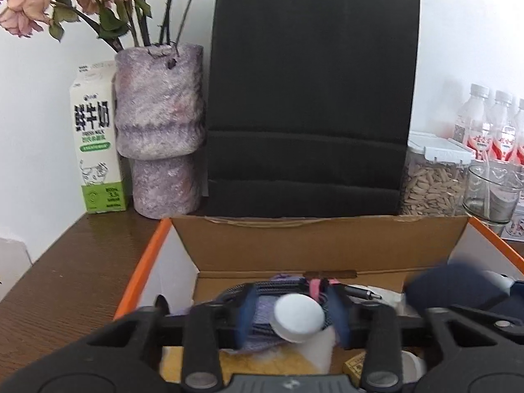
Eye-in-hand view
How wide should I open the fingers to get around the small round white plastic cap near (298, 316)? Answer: To fit around the small round white plastic cap near (298, 316), the fingers should spread 2.5 centimeters.
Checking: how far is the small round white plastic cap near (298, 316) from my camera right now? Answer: The depth of the small round white plastic cap near (298, 316) is 14.2 centimeters.
